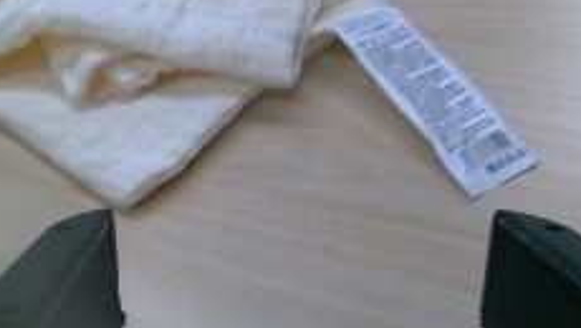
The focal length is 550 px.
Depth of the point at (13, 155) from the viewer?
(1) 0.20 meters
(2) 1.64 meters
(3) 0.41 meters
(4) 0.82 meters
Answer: 1
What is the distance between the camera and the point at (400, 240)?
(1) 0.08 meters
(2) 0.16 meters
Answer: 2
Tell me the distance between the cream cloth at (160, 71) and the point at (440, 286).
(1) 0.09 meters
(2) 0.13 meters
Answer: 2
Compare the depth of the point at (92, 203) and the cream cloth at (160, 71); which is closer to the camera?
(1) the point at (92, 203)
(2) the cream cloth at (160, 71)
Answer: 1
